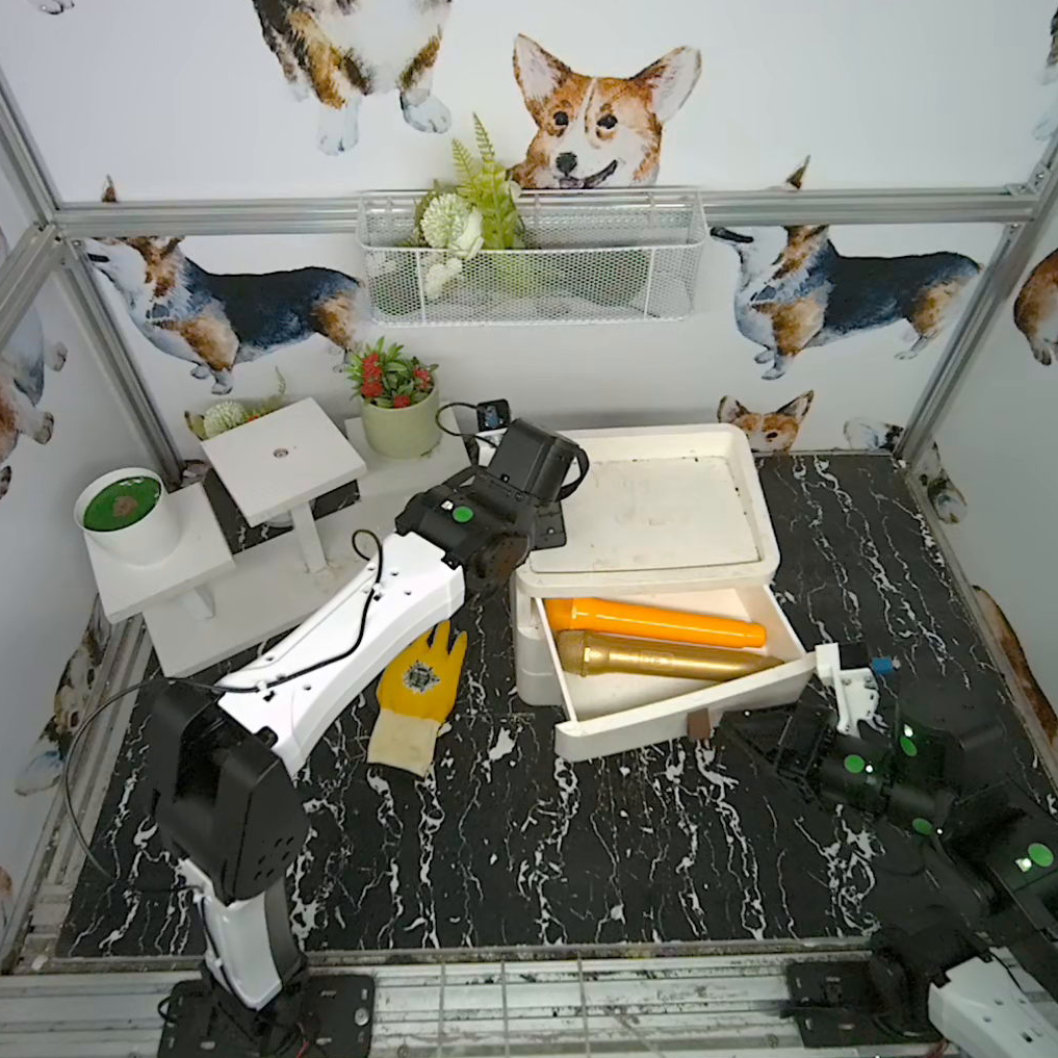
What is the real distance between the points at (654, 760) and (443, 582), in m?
0.50
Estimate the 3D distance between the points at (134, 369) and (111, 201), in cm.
24.8
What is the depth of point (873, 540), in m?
1.14
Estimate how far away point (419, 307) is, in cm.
90.8
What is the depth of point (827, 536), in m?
1.14
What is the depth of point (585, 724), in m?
0.72
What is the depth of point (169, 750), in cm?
46.8
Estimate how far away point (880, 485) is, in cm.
122.0
